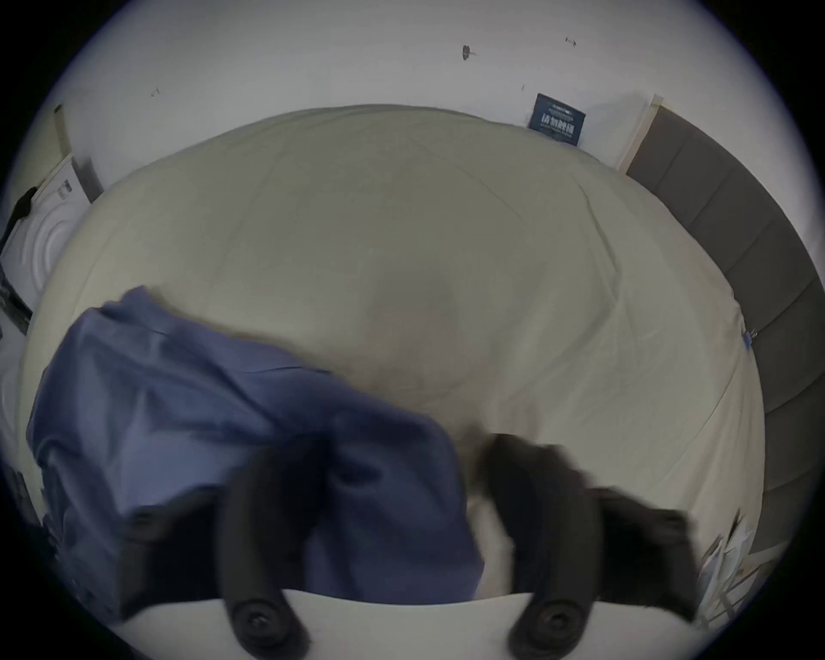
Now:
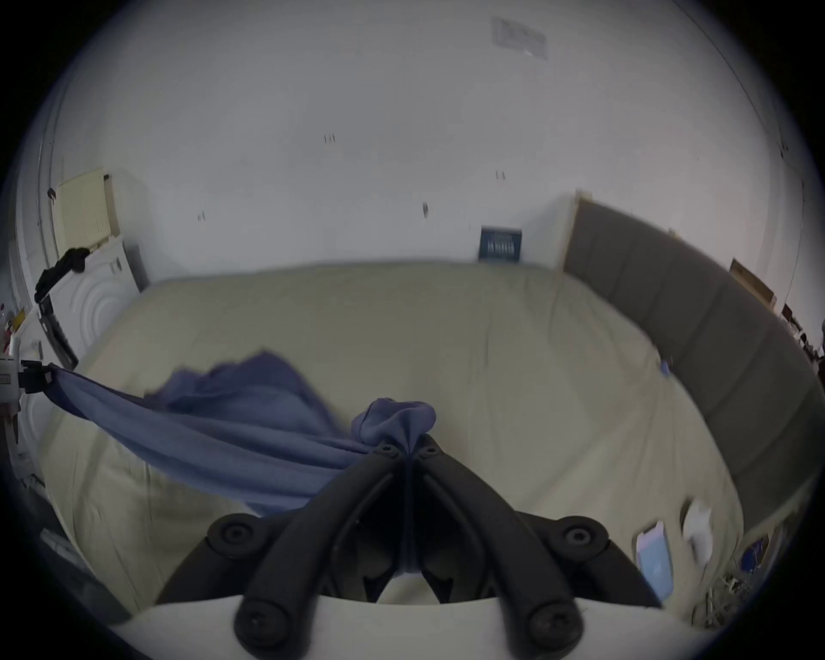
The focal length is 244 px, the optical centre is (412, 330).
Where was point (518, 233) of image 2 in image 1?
[581, 116]
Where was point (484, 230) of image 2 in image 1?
[540, 98]
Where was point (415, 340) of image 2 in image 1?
[482, 193]
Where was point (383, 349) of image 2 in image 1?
[421, 199]
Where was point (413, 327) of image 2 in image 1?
[470, 173]
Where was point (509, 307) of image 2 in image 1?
[599, 188]
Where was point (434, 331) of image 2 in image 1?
[510, 185]
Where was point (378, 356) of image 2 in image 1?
[411, 209]
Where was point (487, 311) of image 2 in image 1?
[576, 183]
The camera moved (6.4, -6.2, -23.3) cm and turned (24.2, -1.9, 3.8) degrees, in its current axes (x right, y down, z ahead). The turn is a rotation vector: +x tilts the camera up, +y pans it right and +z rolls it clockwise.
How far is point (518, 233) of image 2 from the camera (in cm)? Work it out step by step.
Match in image 1: (581, 116)
Lens distortion: too large to triangulate
Estimated depth ≈ 87.1 cm
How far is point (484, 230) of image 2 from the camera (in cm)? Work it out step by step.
Match in image 1: (540, 98)
Lens distortion: too large to triangulate
Estimated depth ≈ 86.4 cm
